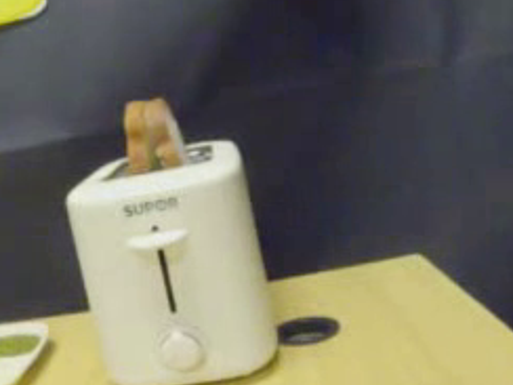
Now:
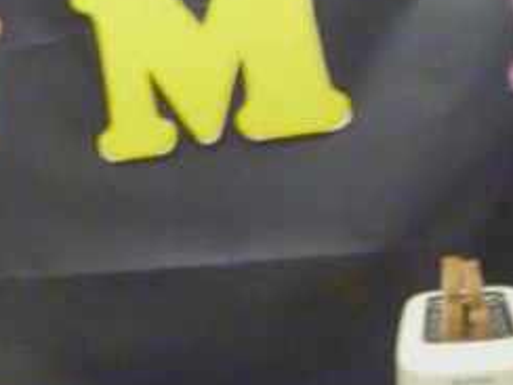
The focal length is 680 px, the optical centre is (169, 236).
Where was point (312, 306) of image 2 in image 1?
[17, 204]
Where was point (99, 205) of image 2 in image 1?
out of view
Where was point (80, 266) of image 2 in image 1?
out of view
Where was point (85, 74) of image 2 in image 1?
out of view
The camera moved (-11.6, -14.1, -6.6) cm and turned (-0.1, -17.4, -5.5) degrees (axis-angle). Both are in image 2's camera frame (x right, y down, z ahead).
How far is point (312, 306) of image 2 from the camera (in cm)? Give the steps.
Match in image 1: (17, 204)
Lens distortion: too large to triangulate
Depth by eye ≈ 83.8 cm
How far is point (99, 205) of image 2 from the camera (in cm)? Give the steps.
Match in image 1: out of view, so can't triangulate
Depth by eye ≈ 91.1 cm
